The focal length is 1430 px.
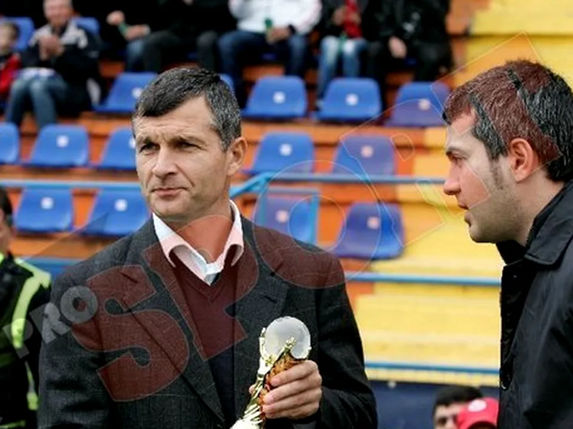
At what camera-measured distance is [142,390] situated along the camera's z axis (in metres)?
2.94

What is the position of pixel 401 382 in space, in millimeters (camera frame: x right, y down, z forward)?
(501, 733, 6246)

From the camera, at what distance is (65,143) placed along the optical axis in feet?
32.8

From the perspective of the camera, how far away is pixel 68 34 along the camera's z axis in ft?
34.6

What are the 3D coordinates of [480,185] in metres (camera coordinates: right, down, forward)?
(0.36, -0.06, 2.69)

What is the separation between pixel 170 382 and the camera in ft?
9.64

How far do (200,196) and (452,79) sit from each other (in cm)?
435

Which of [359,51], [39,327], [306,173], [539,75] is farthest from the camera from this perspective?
[359,51]

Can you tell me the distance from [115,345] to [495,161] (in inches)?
34.4

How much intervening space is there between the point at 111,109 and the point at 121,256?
755 cm

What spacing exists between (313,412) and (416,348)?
13.3ft

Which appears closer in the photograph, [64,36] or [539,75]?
[539,75]

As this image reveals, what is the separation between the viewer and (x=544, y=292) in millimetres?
2602

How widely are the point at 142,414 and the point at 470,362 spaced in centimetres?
395

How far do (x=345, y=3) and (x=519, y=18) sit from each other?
1.22 metres

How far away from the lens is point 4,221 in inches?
207

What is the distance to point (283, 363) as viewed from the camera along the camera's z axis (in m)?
2.71

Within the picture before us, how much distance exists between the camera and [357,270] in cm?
569

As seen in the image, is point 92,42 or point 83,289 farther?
point 92,42

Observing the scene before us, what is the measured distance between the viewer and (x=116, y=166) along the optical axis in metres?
9.74

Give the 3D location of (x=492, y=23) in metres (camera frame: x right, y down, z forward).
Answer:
(1.39, -1.29, 9.65)

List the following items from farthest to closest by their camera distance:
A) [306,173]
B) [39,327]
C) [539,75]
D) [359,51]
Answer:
[359,51] → [306,173] → [39,327] → [539,75]

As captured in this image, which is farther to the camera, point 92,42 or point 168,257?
point 92,42
